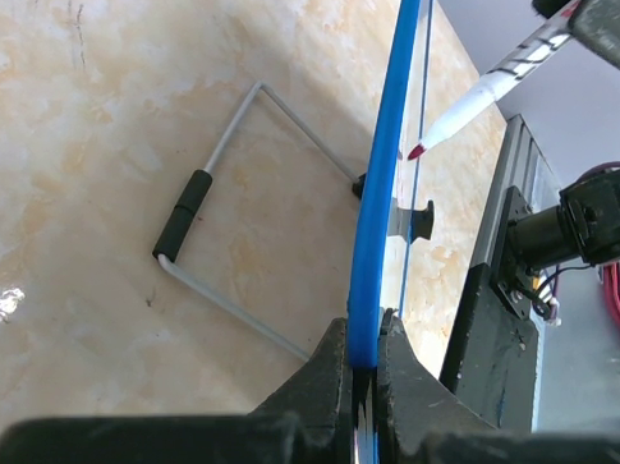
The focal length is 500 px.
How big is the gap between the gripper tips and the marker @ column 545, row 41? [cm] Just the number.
11.1
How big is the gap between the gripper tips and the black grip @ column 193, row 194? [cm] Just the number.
14.4
